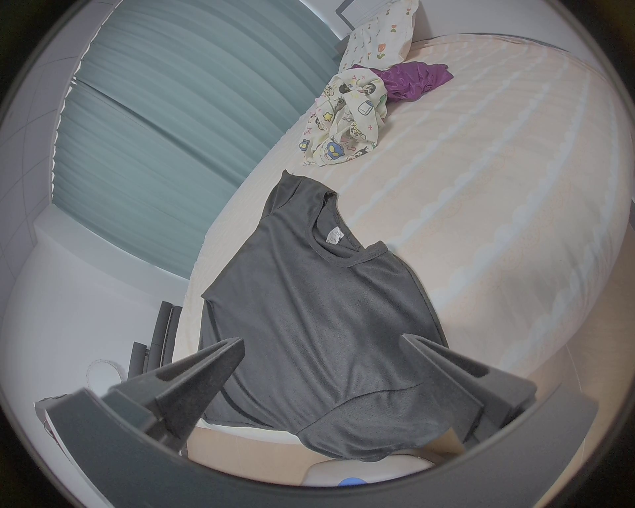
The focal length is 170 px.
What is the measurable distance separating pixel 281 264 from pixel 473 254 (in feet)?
0.876

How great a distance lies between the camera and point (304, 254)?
0.266 m

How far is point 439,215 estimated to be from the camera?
0.508 ft

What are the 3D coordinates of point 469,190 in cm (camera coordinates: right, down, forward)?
(16.1, -6.8, 13.9)

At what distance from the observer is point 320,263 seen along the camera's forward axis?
0.235 meters

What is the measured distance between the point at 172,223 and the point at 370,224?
2256mm

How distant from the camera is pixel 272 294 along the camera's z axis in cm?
28.2

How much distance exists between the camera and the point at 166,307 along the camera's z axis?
69.33 inches

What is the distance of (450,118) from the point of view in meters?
0.184

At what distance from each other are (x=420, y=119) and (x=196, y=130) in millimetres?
1699

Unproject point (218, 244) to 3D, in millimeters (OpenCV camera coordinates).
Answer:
(-501, -45, 798)

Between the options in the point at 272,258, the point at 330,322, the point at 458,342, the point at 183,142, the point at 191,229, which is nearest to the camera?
the point at 458,342

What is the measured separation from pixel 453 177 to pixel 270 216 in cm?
38.5

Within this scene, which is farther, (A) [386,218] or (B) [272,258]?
(B) [272,258]

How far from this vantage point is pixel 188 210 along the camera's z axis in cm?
156.9

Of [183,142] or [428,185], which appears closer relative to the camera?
[428,185]

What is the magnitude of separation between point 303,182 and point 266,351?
35.0cm

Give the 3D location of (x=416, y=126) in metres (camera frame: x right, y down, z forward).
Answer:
(0.170, -0.219, 0.229)

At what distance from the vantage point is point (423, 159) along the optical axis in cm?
19.5

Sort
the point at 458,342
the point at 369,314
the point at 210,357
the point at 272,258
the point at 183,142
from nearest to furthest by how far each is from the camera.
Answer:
the point at 210,357 < the point at 458,342 < the point at 369,314 < the point at 272,258 < the point at 183,142

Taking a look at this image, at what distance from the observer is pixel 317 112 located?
0.324 meters

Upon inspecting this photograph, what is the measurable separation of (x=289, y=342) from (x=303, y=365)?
39 millimetres

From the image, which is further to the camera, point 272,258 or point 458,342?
point 272,258
